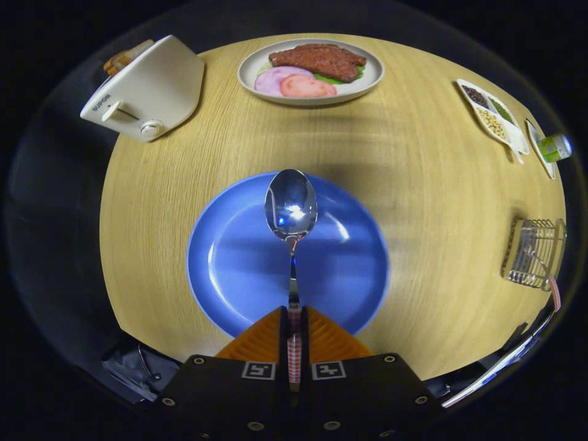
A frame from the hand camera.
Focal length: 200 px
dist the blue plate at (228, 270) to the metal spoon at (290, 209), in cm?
Straight line: 12.1 cm.
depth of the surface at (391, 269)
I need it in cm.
About 18.3 cm.
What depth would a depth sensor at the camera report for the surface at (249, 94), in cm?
I'd estimate 22.4 cm.
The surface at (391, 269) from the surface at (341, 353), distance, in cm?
Estimated: 13.8 cm.
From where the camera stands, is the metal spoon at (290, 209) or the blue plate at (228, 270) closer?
The metal spoon, I think.
